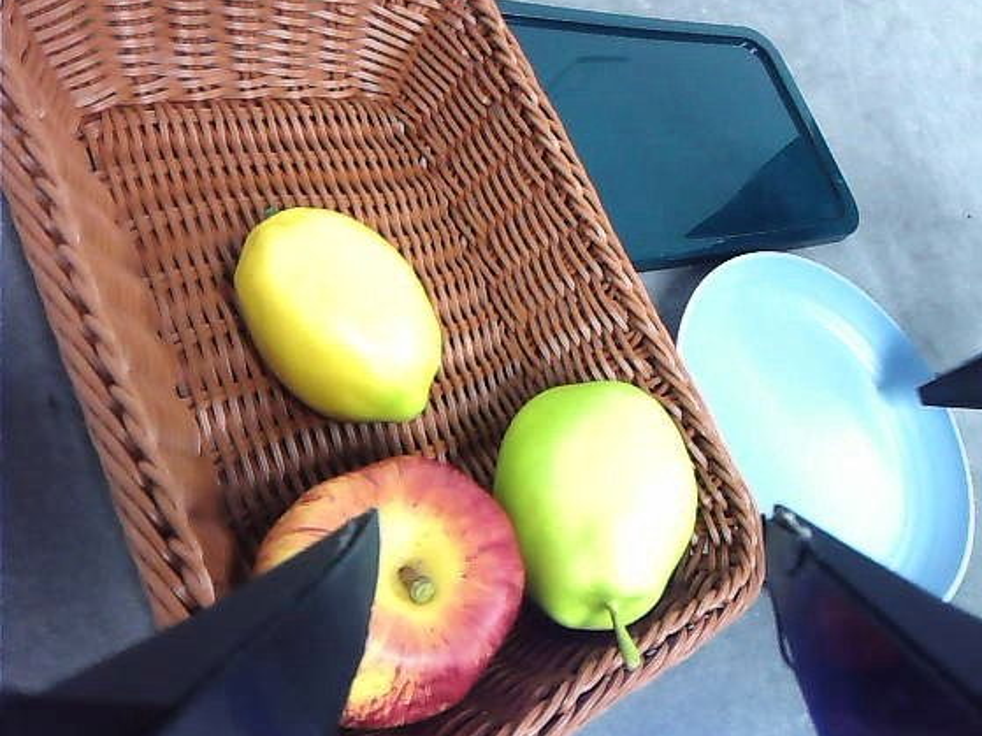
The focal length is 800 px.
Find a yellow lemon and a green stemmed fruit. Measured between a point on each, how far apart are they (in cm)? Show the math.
Yellow lemon: pixel (339, 311), depth: about 25.2 cm
Green stemmed fruit: pixel (599, 496), depth: about 24.7 cm
Gap across the image: about 10.0 cm
Depth gap = 25.2 - 24.7 = 0.5 cm
Total distance = sqrt(gap across the image^2 + depth gap^2) = sqrt(10.0^2 + 0.5^2) = 10.0 cm
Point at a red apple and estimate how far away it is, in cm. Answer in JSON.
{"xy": [413, 582], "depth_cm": 21.3}
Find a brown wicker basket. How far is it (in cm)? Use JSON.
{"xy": [527, 269], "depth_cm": 33.5}
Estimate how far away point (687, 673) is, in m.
0.081
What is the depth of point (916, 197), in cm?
59.5
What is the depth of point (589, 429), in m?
0.260
